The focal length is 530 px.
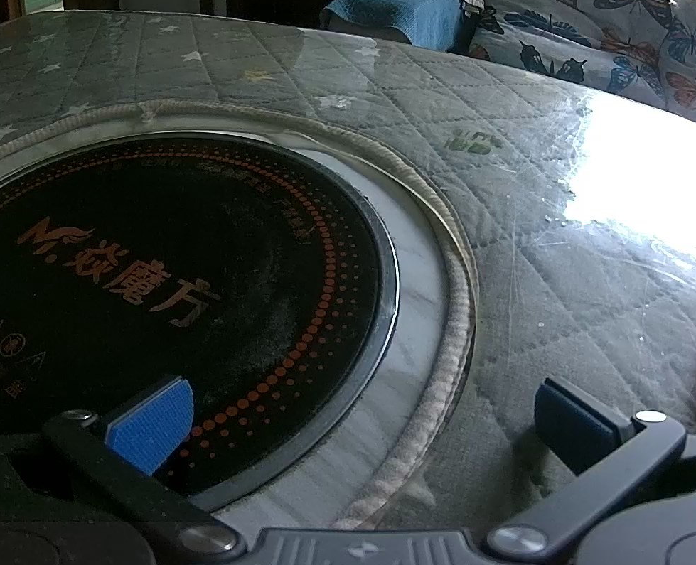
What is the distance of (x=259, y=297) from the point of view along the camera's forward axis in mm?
192

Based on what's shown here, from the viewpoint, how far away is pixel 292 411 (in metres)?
0.155

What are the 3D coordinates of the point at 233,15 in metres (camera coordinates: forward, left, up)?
(2.249, 0.558, 1.269)

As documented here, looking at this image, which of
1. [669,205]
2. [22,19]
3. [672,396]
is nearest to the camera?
[672,396]

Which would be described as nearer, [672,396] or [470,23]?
[672,396]

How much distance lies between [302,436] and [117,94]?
0.982 feet

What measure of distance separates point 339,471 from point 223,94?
27.7 cm

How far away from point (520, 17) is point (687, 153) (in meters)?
1.331

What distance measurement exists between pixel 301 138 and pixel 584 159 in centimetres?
16.4

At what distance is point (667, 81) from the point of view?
125.7 cm

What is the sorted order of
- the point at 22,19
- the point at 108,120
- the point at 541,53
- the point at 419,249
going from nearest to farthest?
the point at 419,249 < the point at 108,120 < the point at 22,19 < the point at 541,53

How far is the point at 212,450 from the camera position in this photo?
143 millimetres

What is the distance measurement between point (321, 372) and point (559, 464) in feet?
0.259

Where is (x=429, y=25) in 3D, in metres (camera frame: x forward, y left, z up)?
(1.205, -0.204, 0.647)

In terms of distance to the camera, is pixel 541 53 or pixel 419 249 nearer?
pixel 419 249

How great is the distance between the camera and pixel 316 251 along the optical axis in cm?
21.3

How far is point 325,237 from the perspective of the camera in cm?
22.0

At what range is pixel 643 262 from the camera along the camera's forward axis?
0.684 feet

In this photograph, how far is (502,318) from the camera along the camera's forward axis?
183 millimetres

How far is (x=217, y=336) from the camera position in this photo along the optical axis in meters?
0.177

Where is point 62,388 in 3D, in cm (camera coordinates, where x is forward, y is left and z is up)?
(15.6, 9.6, -3.6)

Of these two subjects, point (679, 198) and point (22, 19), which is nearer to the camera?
point (679, 198)

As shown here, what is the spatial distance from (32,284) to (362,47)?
0.334 metres
